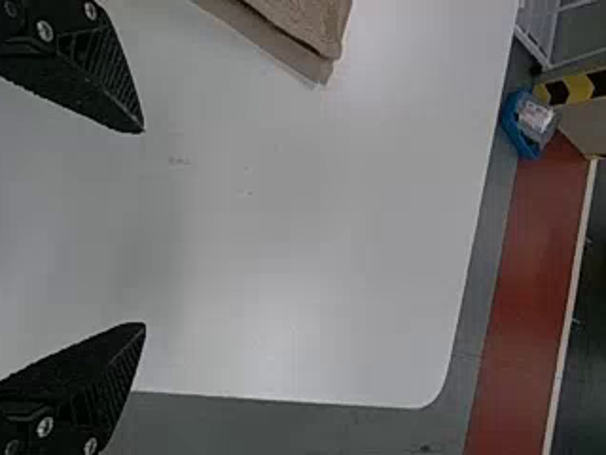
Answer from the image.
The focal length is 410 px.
Tell me if the point at (478, 262) is nearer to the camera than 4 m. Write 1 for yes and 0 for no.
=> 1
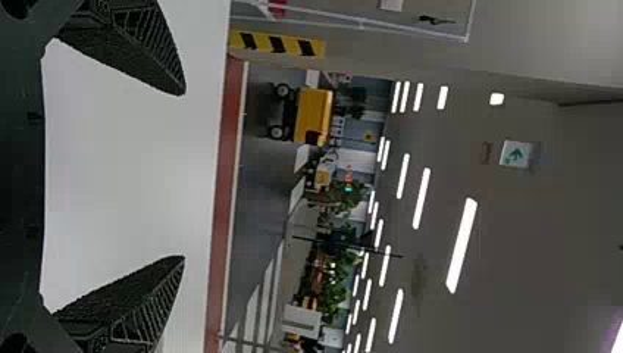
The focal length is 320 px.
Tell me if the point at (229, 281) is nearer to the camera than 7 m. Write 1 for yes and 0 for no.
=> 1
